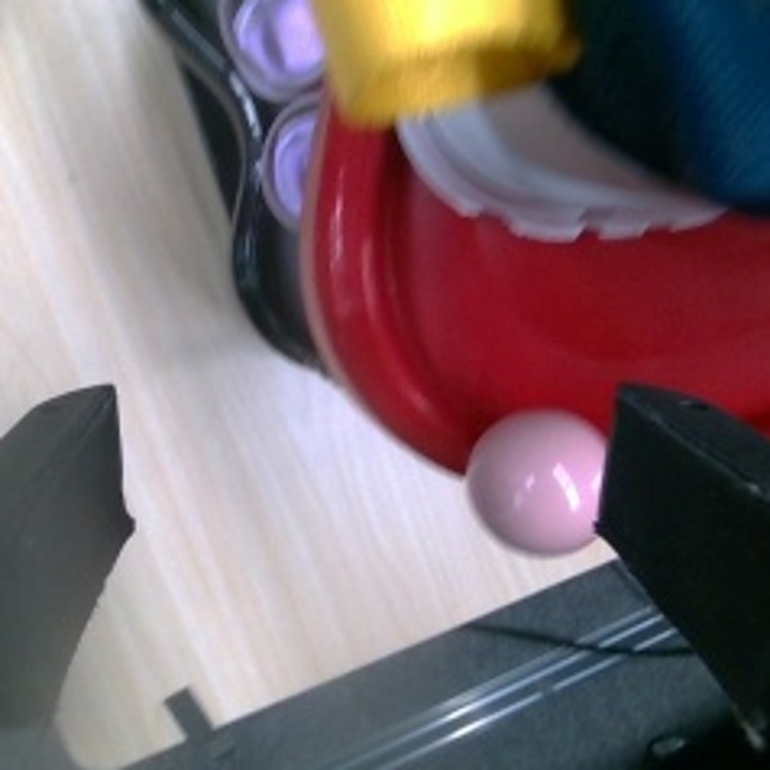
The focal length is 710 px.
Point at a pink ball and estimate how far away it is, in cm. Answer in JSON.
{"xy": [535, 480], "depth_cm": 14.3}
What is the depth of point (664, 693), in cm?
137.3
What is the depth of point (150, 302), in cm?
46.2
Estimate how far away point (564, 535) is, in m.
0.144
